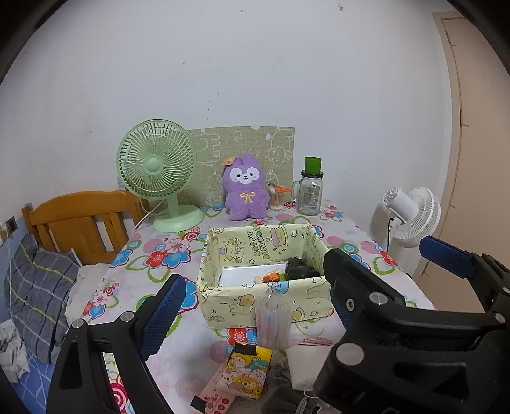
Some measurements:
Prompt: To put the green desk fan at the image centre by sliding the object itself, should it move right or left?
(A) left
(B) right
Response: B

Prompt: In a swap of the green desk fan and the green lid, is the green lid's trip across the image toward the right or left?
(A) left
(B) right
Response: A

